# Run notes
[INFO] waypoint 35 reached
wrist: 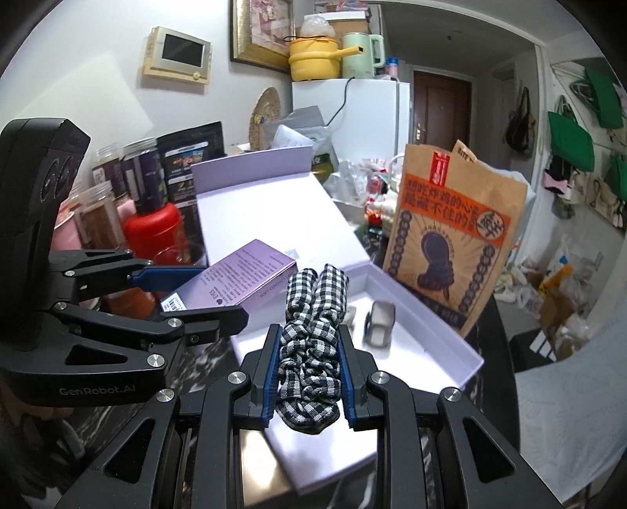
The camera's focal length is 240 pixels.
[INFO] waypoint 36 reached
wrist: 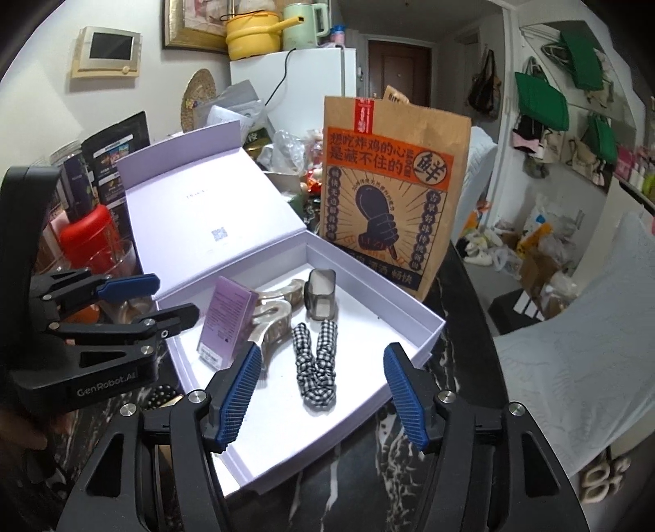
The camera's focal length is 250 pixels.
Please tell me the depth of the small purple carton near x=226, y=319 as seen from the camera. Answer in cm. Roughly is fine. 23
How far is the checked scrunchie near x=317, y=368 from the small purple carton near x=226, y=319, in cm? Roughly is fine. 10
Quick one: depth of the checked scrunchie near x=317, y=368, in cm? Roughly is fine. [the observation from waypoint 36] 22
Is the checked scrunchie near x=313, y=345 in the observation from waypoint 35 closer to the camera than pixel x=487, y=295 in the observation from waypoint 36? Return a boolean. True
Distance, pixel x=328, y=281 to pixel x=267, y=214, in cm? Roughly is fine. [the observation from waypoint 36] 14
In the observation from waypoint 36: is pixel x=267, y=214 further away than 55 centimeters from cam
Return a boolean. False
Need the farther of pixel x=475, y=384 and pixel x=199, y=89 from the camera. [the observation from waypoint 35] pixel x=199, y=89
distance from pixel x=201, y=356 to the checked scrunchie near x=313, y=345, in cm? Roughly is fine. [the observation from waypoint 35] 25
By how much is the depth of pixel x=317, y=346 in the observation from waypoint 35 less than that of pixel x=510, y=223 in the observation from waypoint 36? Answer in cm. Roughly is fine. 150
